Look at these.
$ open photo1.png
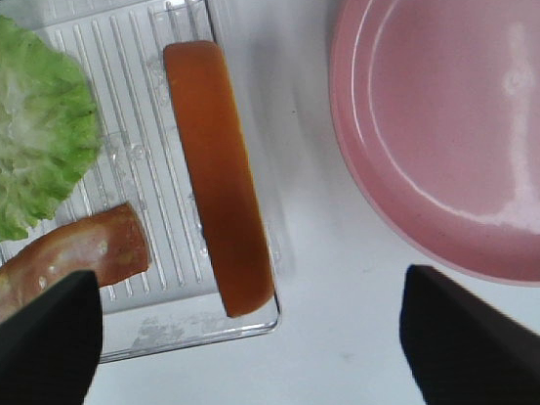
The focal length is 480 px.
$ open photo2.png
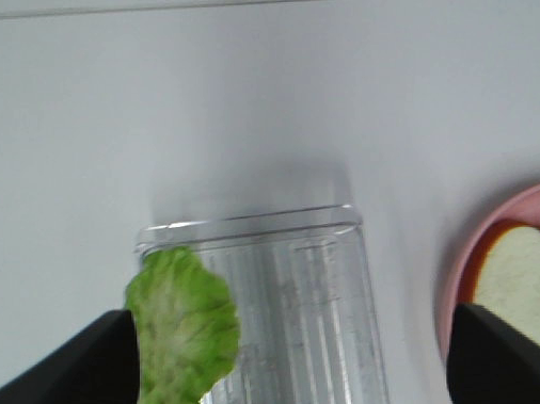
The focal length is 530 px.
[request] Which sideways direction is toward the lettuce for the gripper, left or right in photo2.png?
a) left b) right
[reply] a)
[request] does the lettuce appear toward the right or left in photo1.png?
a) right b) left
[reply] b)
